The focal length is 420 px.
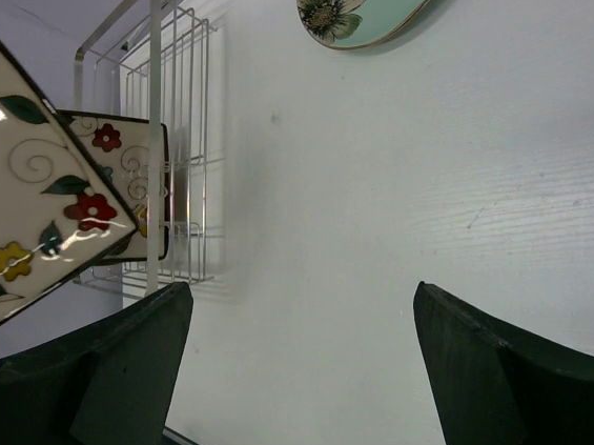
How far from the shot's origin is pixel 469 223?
322 mm

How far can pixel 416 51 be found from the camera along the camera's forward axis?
36.2cm

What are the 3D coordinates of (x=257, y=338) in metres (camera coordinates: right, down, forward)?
(-0.049, 0.143, 0.509)

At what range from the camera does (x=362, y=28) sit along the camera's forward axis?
393mm

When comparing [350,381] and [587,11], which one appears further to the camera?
[350,381]

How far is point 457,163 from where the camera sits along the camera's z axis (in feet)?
1.09

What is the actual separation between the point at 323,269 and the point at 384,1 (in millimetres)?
262

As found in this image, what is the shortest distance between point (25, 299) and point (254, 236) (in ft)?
0.82

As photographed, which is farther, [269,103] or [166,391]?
[269,103]

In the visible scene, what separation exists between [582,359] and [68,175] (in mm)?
385

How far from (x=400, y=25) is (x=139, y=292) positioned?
2.092 ft

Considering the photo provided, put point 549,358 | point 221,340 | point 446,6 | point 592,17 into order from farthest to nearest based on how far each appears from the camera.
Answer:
point 221,340, point 446,6, point 592,17, point 549,358

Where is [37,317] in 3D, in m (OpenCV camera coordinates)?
(-0.477, 0.174, 0.752)

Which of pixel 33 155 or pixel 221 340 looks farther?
pixel 221 340

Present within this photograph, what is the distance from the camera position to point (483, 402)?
89mm

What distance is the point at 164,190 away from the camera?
0.63 meters

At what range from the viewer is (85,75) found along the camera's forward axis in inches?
32.29

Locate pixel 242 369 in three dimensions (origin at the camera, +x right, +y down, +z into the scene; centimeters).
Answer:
(-7.1, 19.0, 53.0)

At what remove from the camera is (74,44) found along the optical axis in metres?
0.83

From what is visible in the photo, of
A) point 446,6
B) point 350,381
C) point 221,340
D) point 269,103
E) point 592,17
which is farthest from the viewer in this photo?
point 221,340

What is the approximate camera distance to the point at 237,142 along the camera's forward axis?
0.55m

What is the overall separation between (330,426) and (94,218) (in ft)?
1.00

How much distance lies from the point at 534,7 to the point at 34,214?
422mm
